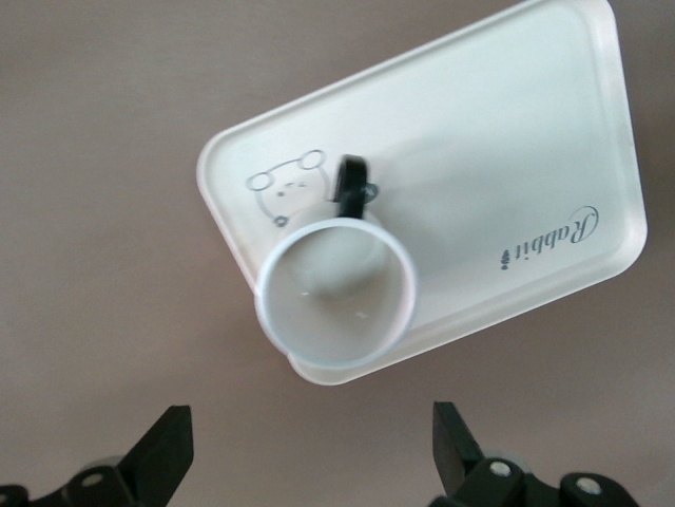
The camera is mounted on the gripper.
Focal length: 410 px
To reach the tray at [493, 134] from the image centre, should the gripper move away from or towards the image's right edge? Towards
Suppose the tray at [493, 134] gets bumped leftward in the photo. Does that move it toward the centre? Yes
